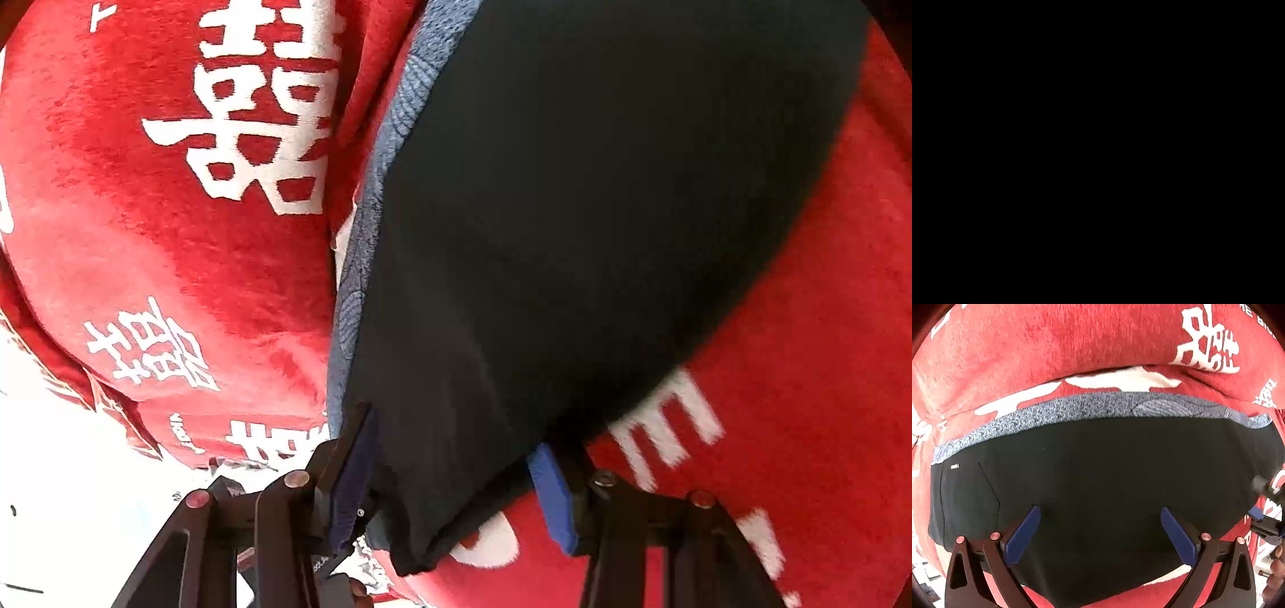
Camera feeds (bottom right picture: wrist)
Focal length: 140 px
Query: Does the grey patterned waistband at (1089, 407) appear deeper in the image than the surface at (1103, 516)?
Result: Yes.
Query: Looking at this photo, what's the depth of the black pants at (1099, 472)?
Result: About 12.8 cm.
Query: in the picture how much farther away the surface at (1162, 393) is than the surface at (994, 456)
Result: About 2.2 cm.
Query: Estimate how far the grey patterned waistband at (1089, 407) lies from the surface at (1162, 393) in the physical scene.
Result: About 9.3 cm.
Query: In this picture, how far from the camera is the surface at (1202, 483)?
Result: About 12.9 cm.
Query: Give me the range from the camera to the surface at (1016, 539).
Result: About 6.8 cm.
Query: What's the distance to the surface at (1177, 441) from the camera position?
Result: About 14.0 cm.
Query: how far apart the black pants at (1099, 472) and the surface at (994, 456)
Result: About 11.8 cm.
